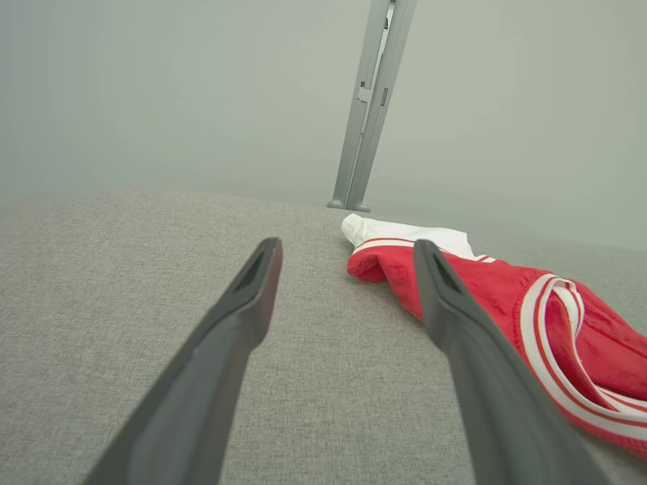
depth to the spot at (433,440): 0.201m.
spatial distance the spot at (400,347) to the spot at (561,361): 0.114m.
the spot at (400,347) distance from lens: 0.253m.
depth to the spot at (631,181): 0.782m.
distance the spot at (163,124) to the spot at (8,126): 0.309m.
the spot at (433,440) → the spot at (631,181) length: 0.961m.
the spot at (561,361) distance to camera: 0.227m.
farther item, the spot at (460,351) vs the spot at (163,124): The spot at (163,124).
